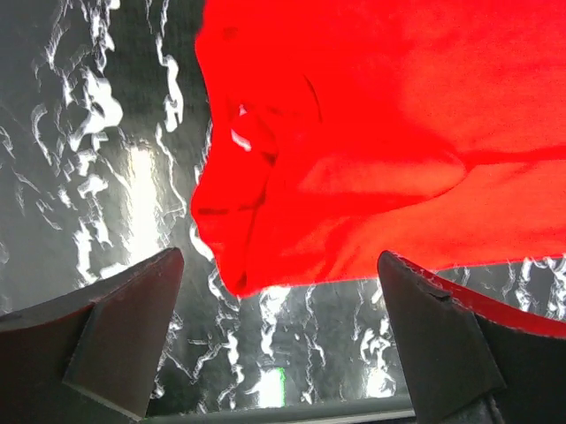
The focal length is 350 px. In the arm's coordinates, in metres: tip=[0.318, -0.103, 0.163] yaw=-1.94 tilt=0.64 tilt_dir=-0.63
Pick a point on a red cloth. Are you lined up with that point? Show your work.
Red cloth: at (398, 127)
Going straight down, the gripper lands at: (248, 195)
Offset right in the image ≈ 0.133 m
Offset up in the image ≈ 0.057 m
Image right, in the arm's axes = (cos(yaw), sin(yaw)) = (cos(-1.94), sin(-1.94)) = (-0.361, -0.933)
Image up, in the arm's axes = (-sin(yaw), cos(yaw)) = (0.933, -0.361)
Move = offset right * image right + offset up * image up = 0.133 * (-0.361, -0.933) + 0.057 * (0.933, -0.361) = (0.005, -0.145) m
Goal = tip + move = (0.318, -0.103) + (0.005, -0.145) = (0.323, -0.248) m
Distance to move = sqrt(0.005^2 + (-0.145)^2) = 0.145 m
Lined up (within 0.02 m)? 0.145 >= 0.02, so no
